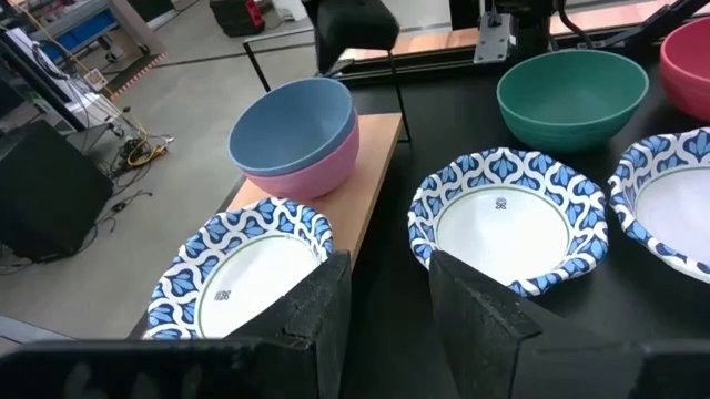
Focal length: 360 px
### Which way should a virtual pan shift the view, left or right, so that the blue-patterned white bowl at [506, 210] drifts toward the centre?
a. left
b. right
b

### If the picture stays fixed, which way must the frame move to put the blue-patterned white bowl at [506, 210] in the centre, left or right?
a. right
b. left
a

